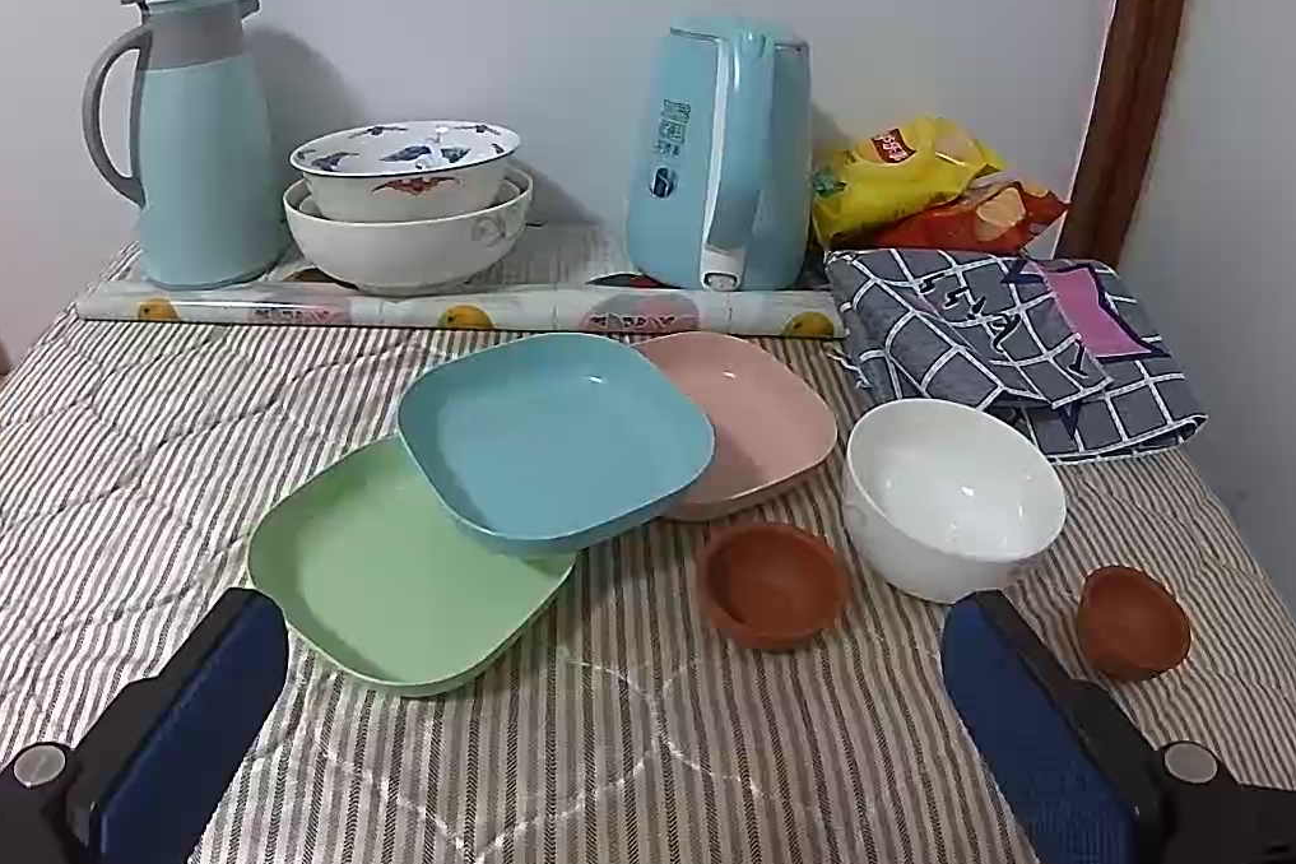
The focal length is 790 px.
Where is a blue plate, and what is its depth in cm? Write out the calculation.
Location: (548, 444)
Opposite edges: (440, 499), (664, 377)
Size in pixels = √((664 − 440)² + (499 − 377)²) = 255 px
Real size ≈ 13.3 cm
Depth = focal length × real size / size in pixels = 790 × 13.3 / 255 = 41.2 cm
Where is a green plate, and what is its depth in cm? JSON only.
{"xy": [363, 558], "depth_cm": 36.9}
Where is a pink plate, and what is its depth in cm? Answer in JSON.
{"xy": [767, 414], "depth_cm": 48.3}
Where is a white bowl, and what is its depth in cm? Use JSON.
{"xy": [951, 501], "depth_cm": 40.6}
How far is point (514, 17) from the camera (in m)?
0.615
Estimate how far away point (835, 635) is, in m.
0.355
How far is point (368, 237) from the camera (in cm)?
50.4
